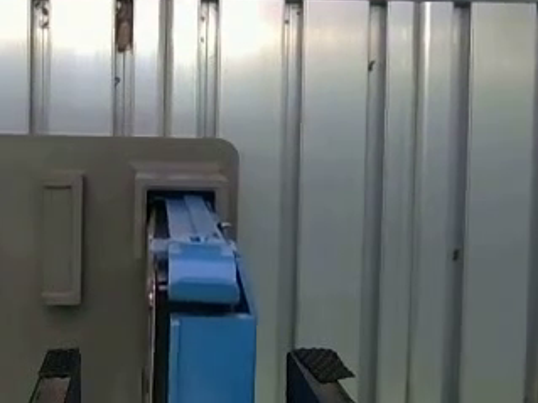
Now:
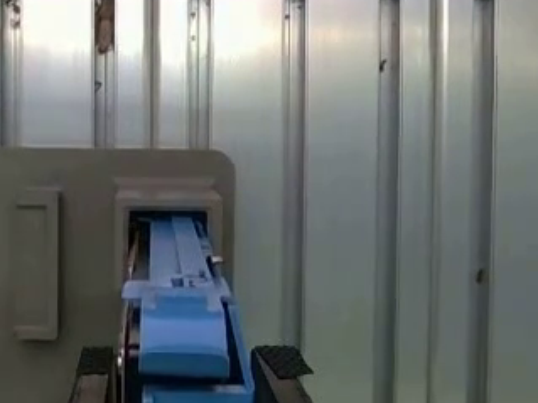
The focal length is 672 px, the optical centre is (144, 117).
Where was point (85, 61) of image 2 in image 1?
[106, 59]
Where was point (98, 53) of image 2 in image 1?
[118, 51]
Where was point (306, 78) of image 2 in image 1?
[303, 76]
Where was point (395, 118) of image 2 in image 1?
[382, 113]
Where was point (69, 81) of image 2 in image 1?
[92, 77]
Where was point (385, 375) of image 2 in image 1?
[370, 342]
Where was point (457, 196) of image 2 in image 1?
[436, 183]
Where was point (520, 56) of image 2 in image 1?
[493, 59]
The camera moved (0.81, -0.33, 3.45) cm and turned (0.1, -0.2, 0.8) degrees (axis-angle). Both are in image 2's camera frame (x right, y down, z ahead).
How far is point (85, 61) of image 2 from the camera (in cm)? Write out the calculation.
In image 1: (106, 59)
Lens distortion: small
Corrected for the turn = (106, 59) rotated by (-0.1, 0.2, -0.8) degrees = (108, 61)
Shift in x = 108 − 85 = 23 px
Pixels from centre = 108 − 144 = -36 px
Depth = (focal length × move right − pixels from centre × move ahead) / shift = (672 × 0.81 − (-36) × 3.45) / 23 = (544.32 − (-124.2)) / 23 = 668.52 / 23 = 29.1 cm
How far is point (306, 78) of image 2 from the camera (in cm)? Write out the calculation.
In image 1: (303, 76)
Lens distortion: small
Corrected for the turn = (303, 76) rotated by (-0.1, 0.2, -0.8) degrees = (305, 75)
Shift in y = 75 − 78 = -3 px, too small to triangulate
Depth by eye ≈ 28.1 cm
